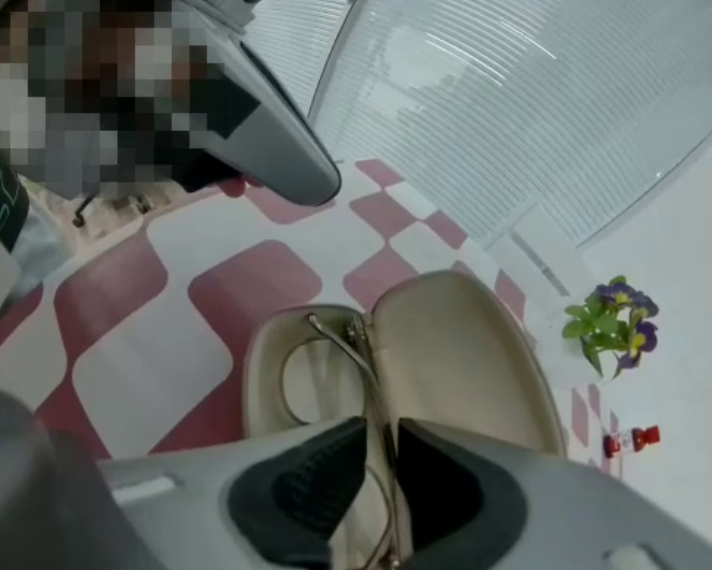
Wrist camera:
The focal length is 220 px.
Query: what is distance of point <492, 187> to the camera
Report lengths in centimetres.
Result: Roughly 59.5 cm
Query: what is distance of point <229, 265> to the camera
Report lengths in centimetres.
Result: Roughly 15.2 cm
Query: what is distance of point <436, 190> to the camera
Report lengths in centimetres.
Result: Roughly 71.6 cm
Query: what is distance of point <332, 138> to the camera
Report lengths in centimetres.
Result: Roughly 85.3 cm
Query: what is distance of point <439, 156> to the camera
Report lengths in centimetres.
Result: Roughly 65.1 cm
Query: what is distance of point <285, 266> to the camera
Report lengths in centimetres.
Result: Roughly 16.9 cm
